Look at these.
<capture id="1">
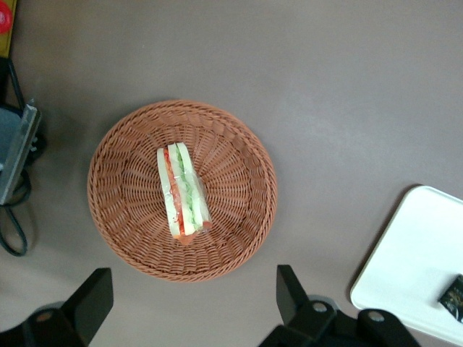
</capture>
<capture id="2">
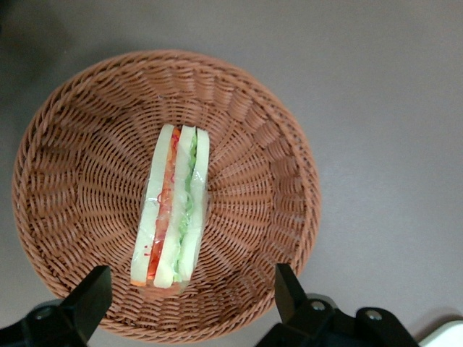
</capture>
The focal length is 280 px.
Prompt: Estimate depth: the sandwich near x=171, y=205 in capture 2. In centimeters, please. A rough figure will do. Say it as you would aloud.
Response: Twenty-three centimetres

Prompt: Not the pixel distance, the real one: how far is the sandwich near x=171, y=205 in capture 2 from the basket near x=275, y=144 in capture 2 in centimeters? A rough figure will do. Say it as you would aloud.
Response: Twelve centimetres

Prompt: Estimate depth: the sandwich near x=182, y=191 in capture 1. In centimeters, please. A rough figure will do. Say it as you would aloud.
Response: Thirty-nine centimetres

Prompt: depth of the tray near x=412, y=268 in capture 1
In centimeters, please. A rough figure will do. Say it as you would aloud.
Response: Fifty-three centimetres

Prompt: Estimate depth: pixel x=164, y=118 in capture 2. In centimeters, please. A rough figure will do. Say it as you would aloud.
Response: Twenty-nine centimetres

